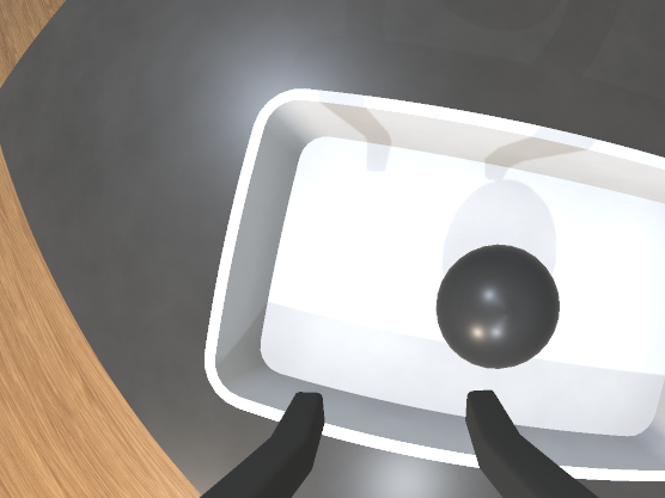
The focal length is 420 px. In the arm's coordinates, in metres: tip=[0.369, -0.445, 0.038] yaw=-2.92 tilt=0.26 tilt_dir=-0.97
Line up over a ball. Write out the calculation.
Ball: at (498, 306)
Going straight down, the gripper lands at: (414, 350)
Gap right in the image ≈ 0.042 m
Gap up in the image ≈ 0.031 m
Image right, in the arm's axes = (cos(yaw), sin(yaw)) = (cos(-2.92), sin(-2.92)) = (-0.976, -0.220)
Image up, in the arm's axes = (-sin(yaw), cos(yaw)) = (0.220, -0.976)
Move = gap right · image right + gap up · image up = 0.042 · (-0.976, -0.220) + 0.031 · (0.220, -0.976) = (-0.034, -0.039) m
New position = tip + move = (0.369, -0.445) + (-0.034, -0.039) = (0.335, -0.484) m
Distance to move = √((-0.034)² + (-0.039)²) = 0.052 m
Lined up before the move (within 0.02 m)? 0.052 ≥ 0.02, so no
